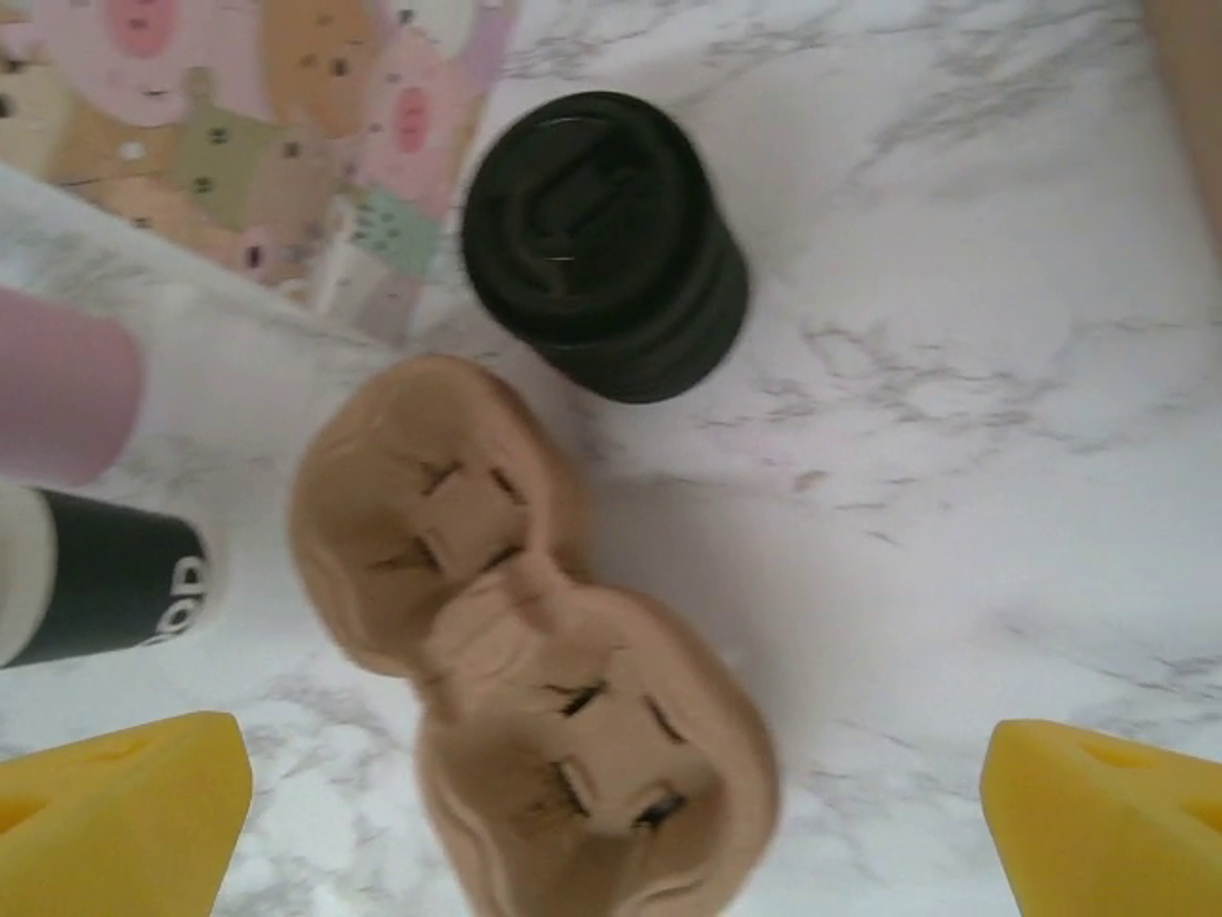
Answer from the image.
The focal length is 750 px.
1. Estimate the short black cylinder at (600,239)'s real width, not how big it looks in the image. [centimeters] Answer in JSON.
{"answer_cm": 8.2}
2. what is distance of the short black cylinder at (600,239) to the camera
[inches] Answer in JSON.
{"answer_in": 9.3}
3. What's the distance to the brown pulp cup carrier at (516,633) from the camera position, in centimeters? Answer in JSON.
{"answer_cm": 24.5}
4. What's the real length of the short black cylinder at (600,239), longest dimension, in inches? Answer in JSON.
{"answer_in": 4.5}
